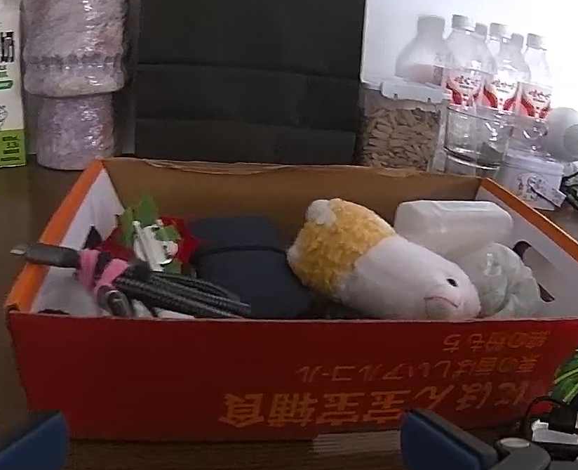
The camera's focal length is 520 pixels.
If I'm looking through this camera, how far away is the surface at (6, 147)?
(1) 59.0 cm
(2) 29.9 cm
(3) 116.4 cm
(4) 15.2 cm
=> 1
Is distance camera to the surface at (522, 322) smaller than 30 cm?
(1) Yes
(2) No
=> 1
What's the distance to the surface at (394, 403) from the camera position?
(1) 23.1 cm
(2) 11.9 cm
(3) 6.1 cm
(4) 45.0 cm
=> 1
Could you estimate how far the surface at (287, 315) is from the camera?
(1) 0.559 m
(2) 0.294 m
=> 2
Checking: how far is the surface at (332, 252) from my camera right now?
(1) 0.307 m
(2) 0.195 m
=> 1
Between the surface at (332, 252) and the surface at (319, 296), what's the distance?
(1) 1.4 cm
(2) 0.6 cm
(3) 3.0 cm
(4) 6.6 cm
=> 3
